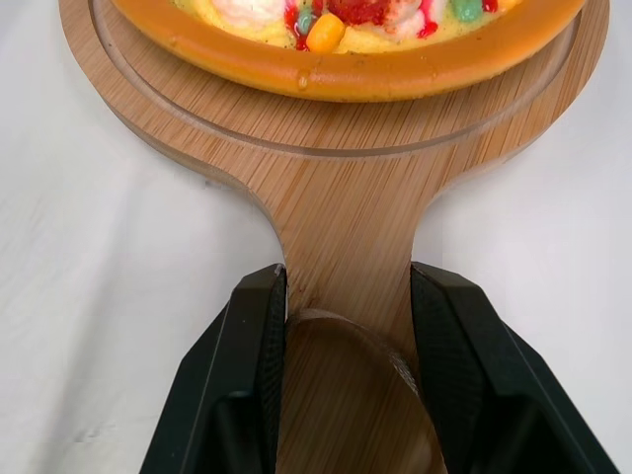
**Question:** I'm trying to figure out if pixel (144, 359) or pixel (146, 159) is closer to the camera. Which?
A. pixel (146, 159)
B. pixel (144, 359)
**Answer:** B.

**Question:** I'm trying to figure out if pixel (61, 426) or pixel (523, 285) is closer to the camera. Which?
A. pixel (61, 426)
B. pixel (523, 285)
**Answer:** A.

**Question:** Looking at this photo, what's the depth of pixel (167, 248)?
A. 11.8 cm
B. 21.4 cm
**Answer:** A.

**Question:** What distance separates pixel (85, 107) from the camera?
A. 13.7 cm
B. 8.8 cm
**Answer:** A.

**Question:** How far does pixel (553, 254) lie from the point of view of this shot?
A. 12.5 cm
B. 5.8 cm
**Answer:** A.

